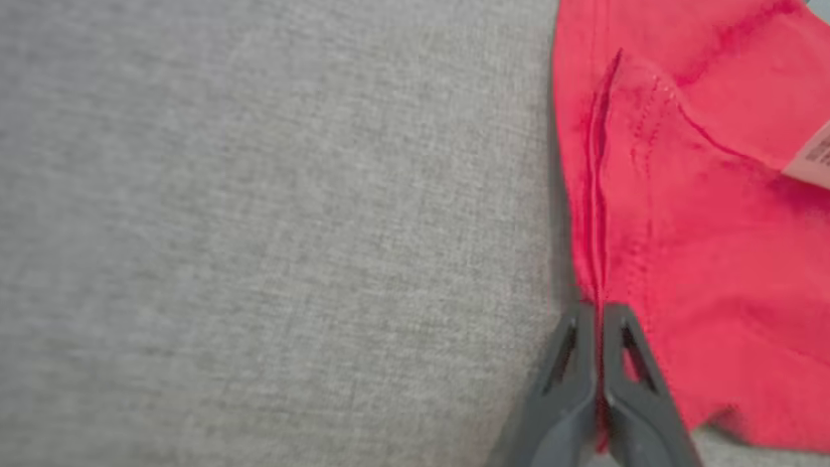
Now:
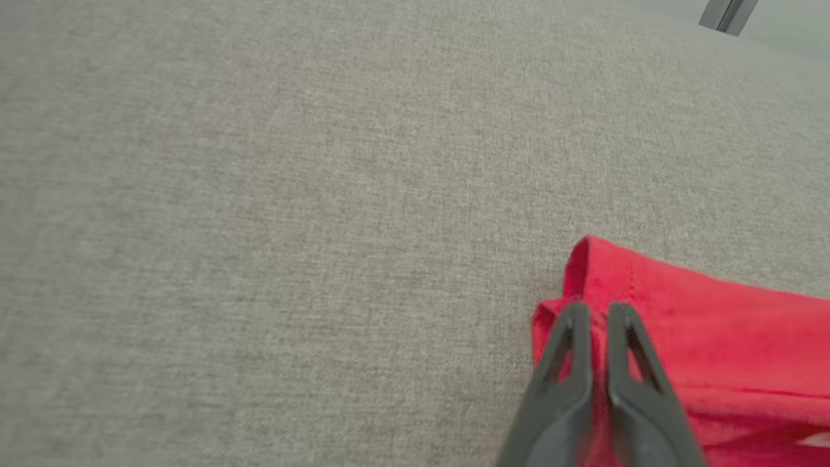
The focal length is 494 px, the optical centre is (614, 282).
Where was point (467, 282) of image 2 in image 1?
[500, 344]
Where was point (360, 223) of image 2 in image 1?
[354, 234]
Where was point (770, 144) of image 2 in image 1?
out of view
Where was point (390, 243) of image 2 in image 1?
[396, 270]
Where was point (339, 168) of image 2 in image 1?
[331, 139]
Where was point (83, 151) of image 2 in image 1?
out of view
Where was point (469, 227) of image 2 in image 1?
[509, 255]
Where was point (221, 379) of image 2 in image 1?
out of view
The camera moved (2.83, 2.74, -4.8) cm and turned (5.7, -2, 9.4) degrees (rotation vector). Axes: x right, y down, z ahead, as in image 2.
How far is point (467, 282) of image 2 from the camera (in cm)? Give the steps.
Match in image 1: (500, 344)
Lens distortion: small
Corrected for the turn = (500, 344) rotated by (-5.7, 2, -9.4) degrees = (532, 411)
Disparity in y = 411 - 282 = 129 px
Pixels from centre = 411 - 282 = 129 px
Depth = (focal length · move down - pixels from centre · move ahead) / disparity = (494 · 2.74 - 129 · (-4.8)) / 129 = (1353.56 - (-619.2)) / 129 = 1972.76 / 129 = 15.3 cm
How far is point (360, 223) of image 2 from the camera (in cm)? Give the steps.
Match in image 1: (354, 234)
Lens distortion: small
Corrected for the turn = (354, 234) rotated by (-5.7, 2, -9.4) degrees = (375, 324)
Disparity in y = 324 - 223 = 101 px
Pixels from centre = 324 - 282 = 42 px
Depth = (focal length · move down - pixels from centre · move ahead) / disparity = (494 · 2.74 - 42 · (-4.8)) / 101 = (1353.56 - (-201.6)) / 101 = 1555.16 / 101 = 15.4 cm
